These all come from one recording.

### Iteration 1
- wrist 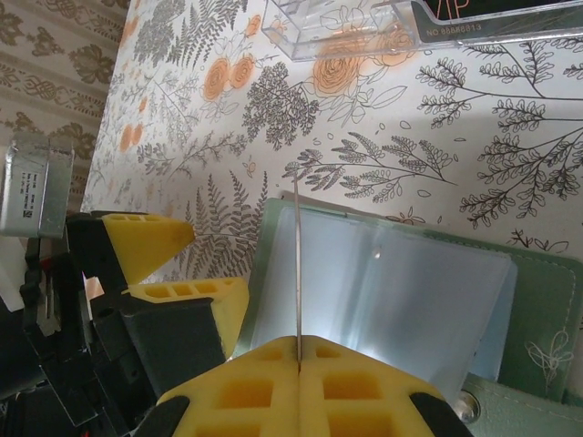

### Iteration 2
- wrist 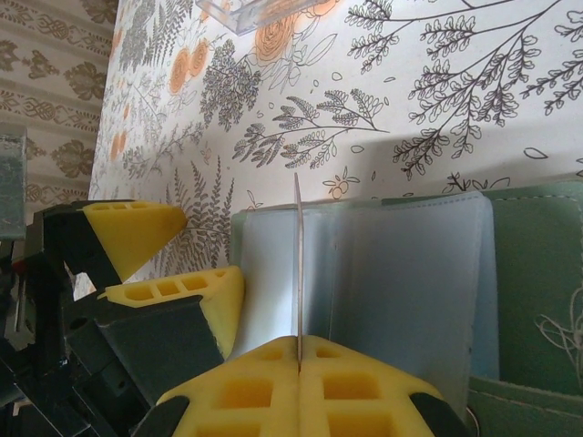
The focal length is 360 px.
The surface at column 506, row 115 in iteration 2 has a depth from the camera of ninety-seven millimetres.
